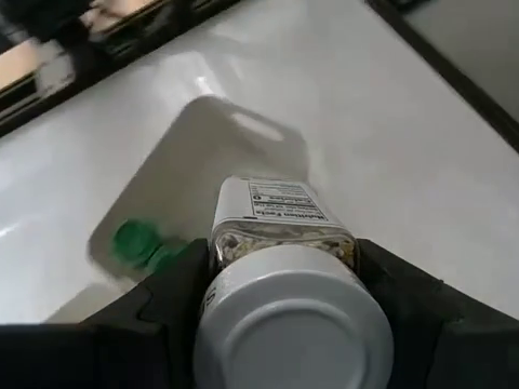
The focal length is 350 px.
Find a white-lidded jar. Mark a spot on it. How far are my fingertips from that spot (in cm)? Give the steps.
Where the fingertips would meet: at (283, 258), depth ~ 11.0 cm
White-lidded jar: at (293, 334), depth ~ 7.8 cm
Ahead = object depth - fingertip depth = 7.8 - 11.0 = -3.2 cm
Right of the fingertips ~ -0.1 cm
Down from the fingertips ~ 1.1 cm
Total distance = sqrt(ahead**2 + right**2 + down**2) = sqrt((-3.2)**2 + (-0.1)**2 + 1.1**2) = 3.4 cm
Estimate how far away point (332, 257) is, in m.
0.089
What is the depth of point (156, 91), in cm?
48.2
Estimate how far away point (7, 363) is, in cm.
3.5
